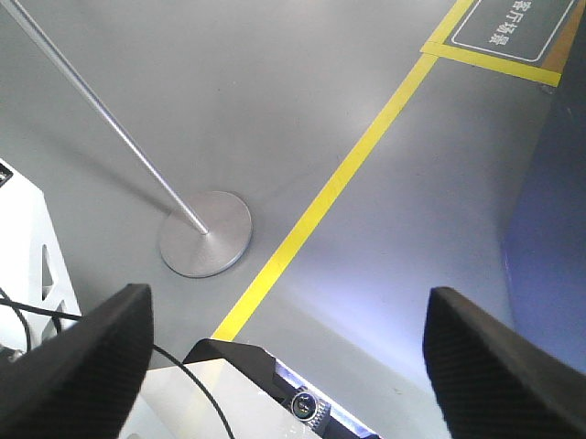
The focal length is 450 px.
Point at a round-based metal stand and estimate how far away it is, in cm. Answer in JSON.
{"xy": [192, 253], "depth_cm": 127.6}
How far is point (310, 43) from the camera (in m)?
1.70
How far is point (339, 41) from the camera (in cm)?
166.2
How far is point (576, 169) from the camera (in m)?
0.65
